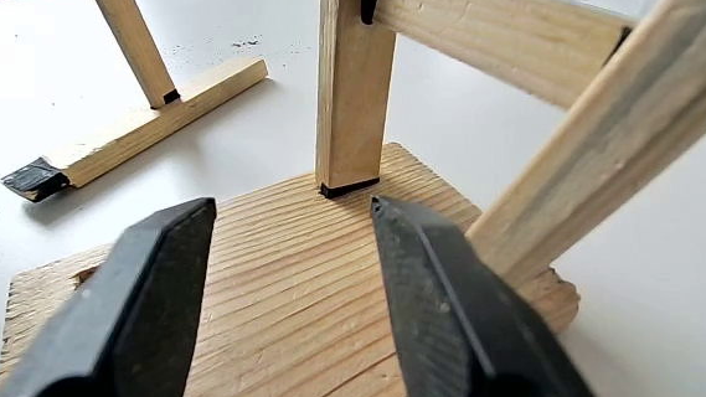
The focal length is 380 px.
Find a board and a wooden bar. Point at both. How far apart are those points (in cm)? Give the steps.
Board: pixel (294, 380), depth ≈ 14.0 cm
Wooden bar: pixel (642, 113), depth ≈ 8.0 cm
Gap across the image ≈ 11.6 cm
Depth gap = 14.0 - 8.0 = 6.0 cm
Total distance = sqrt(gap across the image^2 + depth gap^2) = sqrt(11.6^2 + 6.0^2) = 13.1 cm
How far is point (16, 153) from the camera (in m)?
0.308
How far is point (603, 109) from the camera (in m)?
0.086
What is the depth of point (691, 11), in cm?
6.8
